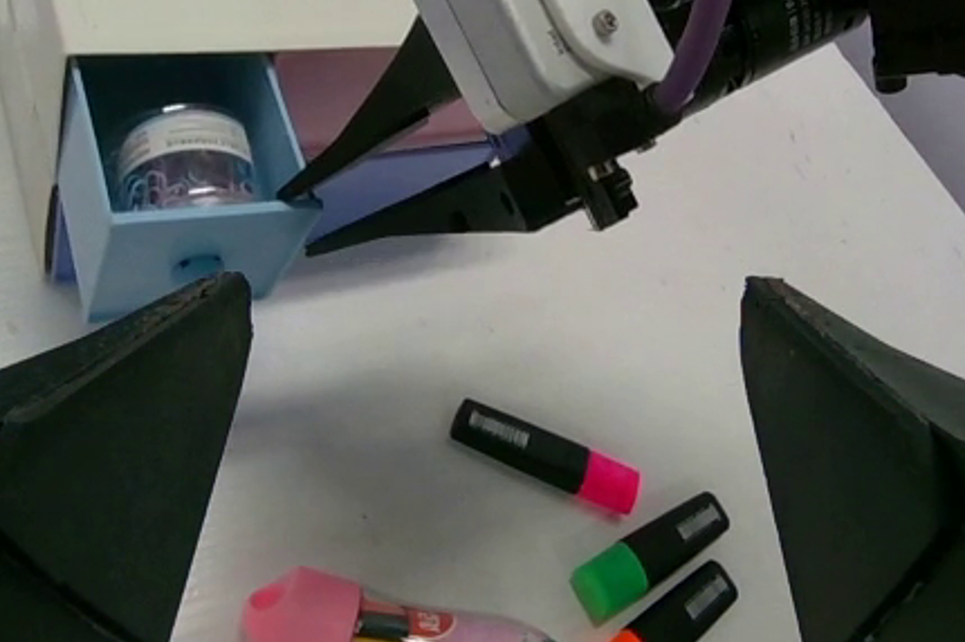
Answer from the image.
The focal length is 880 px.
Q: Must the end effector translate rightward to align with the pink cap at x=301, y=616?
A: no
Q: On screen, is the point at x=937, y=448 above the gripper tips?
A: No.
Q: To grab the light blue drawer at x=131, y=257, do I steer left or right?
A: Should be left.
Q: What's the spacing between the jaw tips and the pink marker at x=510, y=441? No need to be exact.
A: Around 33 cm to the pink marker at x=510, y=441.
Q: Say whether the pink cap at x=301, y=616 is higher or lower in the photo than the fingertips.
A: The pink cap at x=301, y=616 is lower in the photo.
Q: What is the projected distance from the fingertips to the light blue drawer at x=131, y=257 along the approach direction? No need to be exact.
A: Something like 9 cm.
